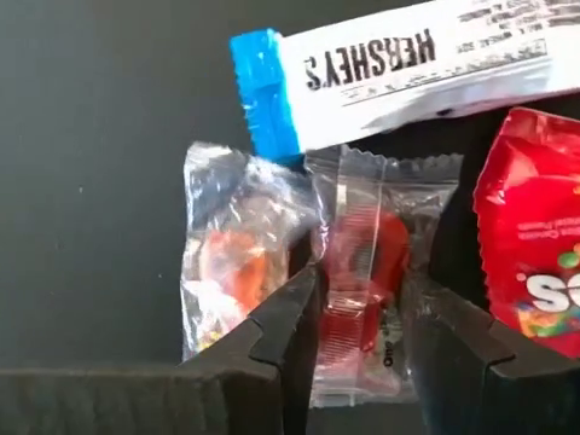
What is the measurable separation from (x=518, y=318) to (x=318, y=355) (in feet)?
0.17

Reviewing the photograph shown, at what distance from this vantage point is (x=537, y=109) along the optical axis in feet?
0.30

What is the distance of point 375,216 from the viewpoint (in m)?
0.10

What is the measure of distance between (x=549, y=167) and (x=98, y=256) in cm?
13.1

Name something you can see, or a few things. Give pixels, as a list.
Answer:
- clear-wrapped red sweet [354, 272]

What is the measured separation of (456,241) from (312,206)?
40mm

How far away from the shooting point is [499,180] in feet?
0.29

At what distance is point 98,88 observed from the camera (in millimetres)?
121

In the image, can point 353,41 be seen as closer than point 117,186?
Yes

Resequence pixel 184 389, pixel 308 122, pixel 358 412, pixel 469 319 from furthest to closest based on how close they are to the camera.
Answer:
pixel 358 412, pixel 308 122, pixel 469 319, pixel 184 389

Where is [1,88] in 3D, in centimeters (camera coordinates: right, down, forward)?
(-8.8, -4.0, 12.8)

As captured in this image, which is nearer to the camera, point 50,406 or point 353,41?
point 50,406

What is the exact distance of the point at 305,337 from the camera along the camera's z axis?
0.07m

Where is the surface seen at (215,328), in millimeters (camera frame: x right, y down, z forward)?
(-20, 31, 111)

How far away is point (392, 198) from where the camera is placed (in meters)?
0.10

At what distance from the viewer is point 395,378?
0.346 ft

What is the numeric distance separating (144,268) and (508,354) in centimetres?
10.5

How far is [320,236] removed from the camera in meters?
0.10
